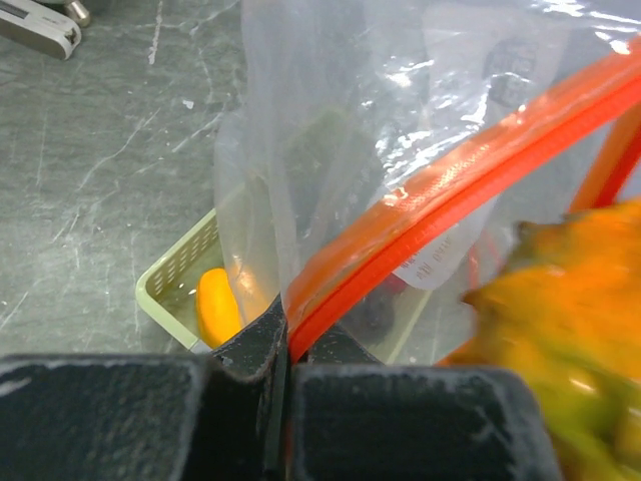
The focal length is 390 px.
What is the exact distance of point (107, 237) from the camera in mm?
376

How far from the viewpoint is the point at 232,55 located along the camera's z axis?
1.673 ft

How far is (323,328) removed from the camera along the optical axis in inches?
3.49

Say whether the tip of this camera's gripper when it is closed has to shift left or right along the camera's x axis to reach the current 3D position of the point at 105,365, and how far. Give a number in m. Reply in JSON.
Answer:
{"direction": "left", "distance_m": 0.019}

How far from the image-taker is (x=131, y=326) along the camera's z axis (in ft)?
1.175

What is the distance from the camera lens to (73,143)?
1.293 ft

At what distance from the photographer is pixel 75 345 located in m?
0.336

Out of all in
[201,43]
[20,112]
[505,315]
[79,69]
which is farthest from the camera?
[201,43]

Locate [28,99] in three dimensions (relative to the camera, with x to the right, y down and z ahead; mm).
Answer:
(-295, -145, 392)

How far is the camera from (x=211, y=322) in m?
0.324

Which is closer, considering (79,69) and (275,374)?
(275,374)

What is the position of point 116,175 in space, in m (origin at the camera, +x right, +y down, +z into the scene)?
(-0.208, -0.069, 0.400)

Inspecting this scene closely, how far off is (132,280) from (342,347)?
0.338 m

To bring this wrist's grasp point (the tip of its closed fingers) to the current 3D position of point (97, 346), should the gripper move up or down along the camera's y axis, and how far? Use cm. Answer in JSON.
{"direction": "down", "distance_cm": 7.2}

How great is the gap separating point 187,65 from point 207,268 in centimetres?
26.1

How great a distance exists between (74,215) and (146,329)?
0.425ft

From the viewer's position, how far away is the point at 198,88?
473 mm

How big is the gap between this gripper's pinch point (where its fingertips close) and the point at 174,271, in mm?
240

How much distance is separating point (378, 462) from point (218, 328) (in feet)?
1.024

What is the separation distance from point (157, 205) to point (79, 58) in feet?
0.632

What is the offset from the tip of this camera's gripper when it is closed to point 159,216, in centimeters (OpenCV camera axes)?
(-16.5, -4.6, 25.3)

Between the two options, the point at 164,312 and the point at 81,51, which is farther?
the point at 81,51

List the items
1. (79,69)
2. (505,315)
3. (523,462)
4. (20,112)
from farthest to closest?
(79,69)
(20,112)
(505,315)
(523,462)

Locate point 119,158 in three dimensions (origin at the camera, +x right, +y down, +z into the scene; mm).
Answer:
(-209, -88, 407)

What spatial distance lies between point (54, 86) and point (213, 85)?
0.553ft

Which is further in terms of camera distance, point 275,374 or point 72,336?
point 72,336

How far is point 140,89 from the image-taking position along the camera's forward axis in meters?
0.443
